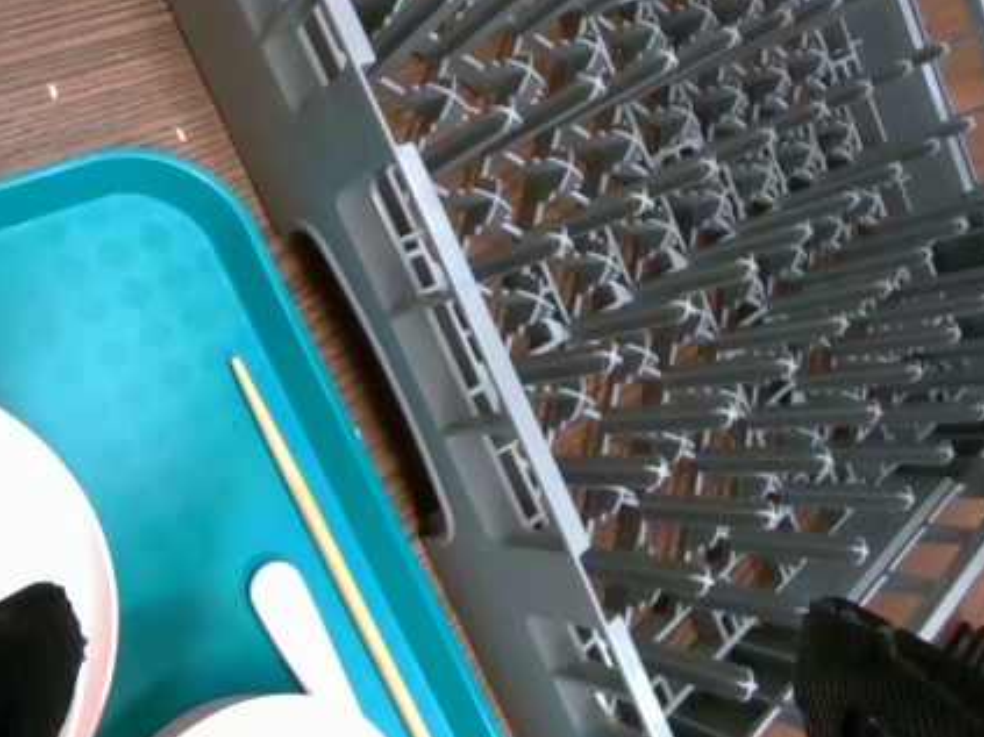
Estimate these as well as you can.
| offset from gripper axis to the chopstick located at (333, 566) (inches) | 1.8 left and 6.0 down |
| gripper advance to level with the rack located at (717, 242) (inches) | 14.3 |
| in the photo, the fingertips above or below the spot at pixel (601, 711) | above |
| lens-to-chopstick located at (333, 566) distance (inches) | 12.9 |
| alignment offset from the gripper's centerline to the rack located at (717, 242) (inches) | 6.5 right and 2.5 down |
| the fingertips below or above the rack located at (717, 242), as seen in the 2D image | below |
